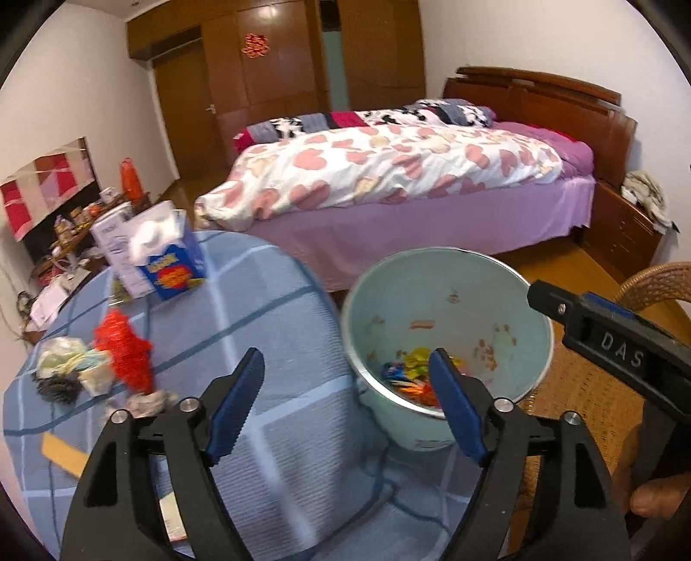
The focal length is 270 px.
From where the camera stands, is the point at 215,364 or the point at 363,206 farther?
the point at 363,206

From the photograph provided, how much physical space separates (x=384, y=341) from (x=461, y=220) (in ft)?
2.193

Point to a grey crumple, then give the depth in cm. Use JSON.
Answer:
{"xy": [149, 401], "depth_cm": 15.3}

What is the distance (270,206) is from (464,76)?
2693 millimetres

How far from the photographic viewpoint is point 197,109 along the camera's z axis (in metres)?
2.626

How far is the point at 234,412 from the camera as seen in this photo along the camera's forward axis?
78 millimetres

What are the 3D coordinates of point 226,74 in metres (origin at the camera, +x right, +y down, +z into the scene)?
(-1.359, -2.384, 2.109)

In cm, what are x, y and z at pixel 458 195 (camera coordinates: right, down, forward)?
(37.3, -29.3, 79.3)

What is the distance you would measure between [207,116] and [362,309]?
3.848m

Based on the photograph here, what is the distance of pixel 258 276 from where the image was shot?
0.944 ft

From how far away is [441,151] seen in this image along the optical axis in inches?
29.83

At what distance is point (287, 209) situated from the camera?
71.1cm

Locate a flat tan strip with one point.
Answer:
[65, 453]

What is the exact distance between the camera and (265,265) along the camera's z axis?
0.300 m

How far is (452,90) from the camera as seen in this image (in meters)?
2.067

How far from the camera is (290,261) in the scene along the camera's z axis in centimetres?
30.4

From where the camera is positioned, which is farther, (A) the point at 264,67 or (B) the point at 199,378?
(A) the point at 264,67

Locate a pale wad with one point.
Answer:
(69, 363)

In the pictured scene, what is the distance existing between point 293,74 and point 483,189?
109.96 inches
